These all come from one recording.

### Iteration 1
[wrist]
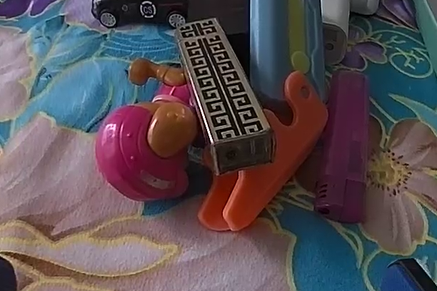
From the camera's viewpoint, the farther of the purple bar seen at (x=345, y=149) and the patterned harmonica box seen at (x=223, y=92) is the purple bar.

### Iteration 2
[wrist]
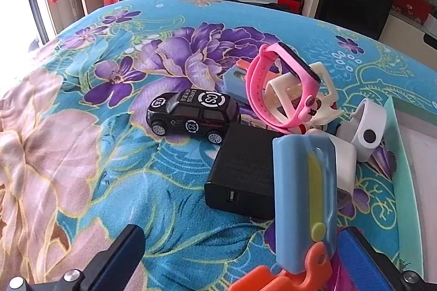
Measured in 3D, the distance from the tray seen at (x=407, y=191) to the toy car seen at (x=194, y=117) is 165 millimetres.
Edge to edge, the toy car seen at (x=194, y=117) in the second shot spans 36 millimetres.
